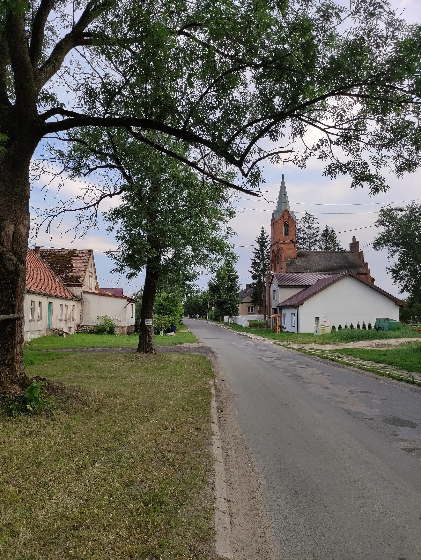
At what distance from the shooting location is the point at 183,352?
18.0m

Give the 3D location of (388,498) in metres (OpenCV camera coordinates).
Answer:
(1.83, 2.25, 3.78)

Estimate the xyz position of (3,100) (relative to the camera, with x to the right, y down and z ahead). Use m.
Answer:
(-3.72, -3.23, 6.60)

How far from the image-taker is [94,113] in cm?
734

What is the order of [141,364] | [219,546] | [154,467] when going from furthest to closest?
[141,364] > [154,467] > [219,546]

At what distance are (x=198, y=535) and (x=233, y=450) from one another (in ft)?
7.66

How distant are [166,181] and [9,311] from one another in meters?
7.57

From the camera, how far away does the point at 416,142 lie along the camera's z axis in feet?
20.9

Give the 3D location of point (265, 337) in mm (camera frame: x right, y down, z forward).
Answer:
(4834, 5070, 32406)

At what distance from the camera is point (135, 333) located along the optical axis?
37.0 meters

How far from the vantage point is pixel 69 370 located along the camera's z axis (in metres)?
10.7

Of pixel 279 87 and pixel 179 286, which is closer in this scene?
pixel 279 87

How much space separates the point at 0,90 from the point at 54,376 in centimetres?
655

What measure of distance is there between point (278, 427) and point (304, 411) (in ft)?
4.08

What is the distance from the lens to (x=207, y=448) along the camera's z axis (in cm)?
501

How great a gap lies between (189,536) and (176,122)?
6057 millimetres

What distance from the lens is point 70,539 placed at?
2842 mm

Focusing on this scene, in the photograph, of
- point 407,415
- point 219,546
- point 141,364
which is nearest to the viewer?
point 219,546

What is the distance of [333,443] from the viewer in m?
5.36

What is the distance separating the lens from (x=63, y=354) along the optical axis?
15.4 metres

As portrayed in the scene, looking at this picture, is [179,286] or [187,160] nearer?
[187,160]

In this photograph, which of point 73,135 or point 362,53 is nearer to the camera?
point 362,53

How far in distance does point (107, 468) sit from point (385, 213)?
49078 mm
